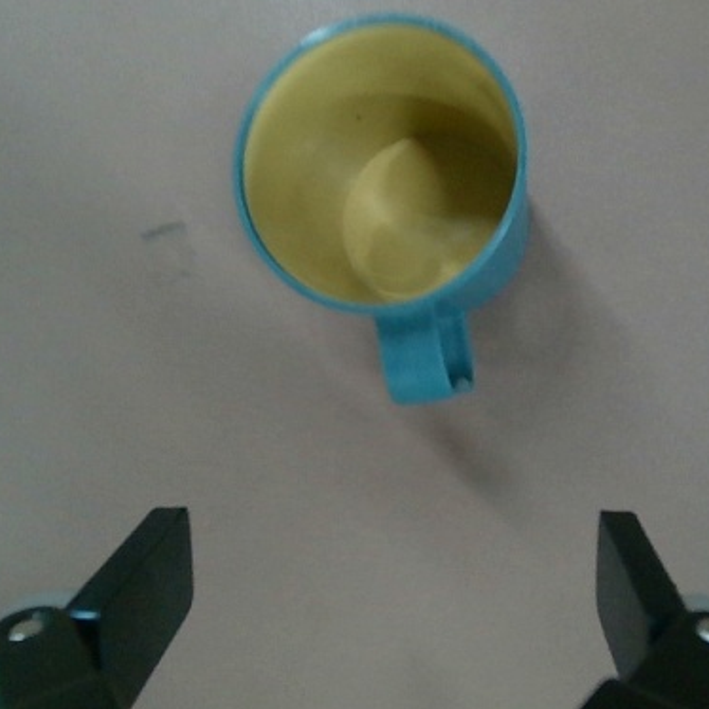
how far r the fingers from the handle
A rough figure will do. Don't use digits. six centimetres
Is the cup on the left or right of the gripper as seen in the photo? left
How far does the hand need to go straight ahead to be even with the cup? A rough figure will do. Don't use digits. thirteen centimetres
